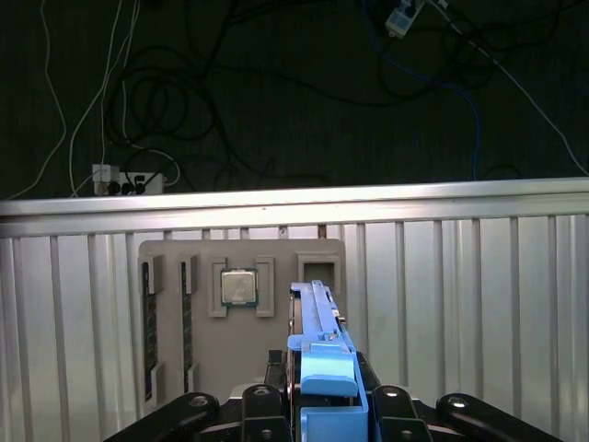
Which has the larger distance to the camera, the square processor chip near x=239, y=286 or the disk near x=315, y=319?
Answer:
The square processor chip.
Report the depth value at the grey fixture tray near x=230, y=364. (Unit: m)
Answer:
0.372m.
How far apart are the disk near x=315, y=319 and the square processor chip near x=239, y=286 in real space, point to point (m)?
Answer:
0.201m.
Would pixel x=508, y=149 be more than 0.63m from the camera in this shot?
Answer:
Yes.
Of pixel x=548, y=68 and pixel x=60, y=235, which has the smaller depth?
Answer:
Pixel x=60, y=235.
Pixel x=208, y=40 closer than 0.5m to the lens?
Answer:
No.
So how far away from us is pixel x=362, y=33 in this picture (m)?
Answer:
1.195m.
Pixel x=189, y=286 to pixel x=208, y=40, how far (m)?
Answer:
1.095m.
